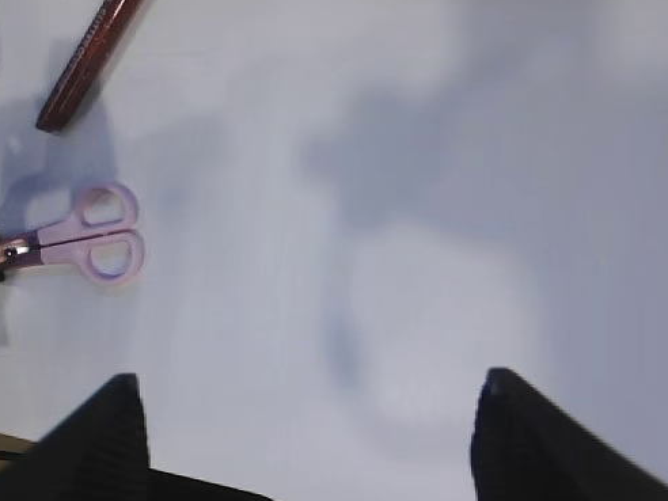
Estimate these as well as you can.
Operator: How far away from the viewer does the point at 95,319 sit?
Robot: about 13.5 inches
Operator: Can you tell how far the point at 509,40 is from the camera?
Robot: about 11.8 inches
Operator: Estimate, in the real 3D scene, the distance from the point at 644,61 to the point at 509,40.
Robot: about 2.2 inches
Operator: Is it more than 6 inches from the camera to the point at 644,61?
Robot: yes
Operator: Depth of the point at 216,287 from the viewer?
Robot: about 12.9 inches
